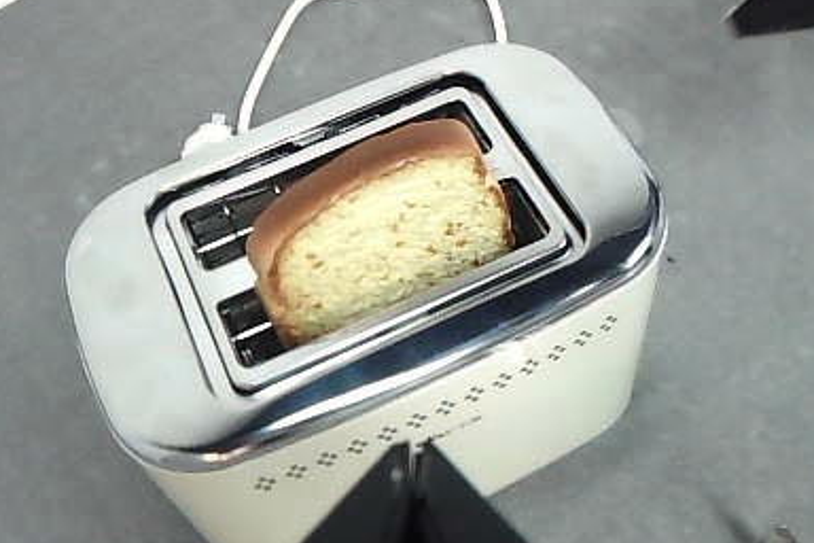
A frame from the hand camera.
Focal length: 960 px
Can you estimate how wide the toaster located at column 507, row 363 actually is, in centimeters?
~25 cm
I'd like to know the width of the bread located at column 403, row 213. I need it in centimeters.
~6 cm
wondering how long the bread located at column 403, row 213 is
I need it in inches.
~4 in
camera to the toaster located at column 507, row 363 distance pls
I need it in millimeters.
~388 mm
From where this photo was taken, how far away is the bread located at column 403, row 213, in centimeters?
~38 cm
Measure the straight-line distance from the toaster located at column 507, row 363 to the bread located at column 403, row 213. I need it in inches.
~3 in
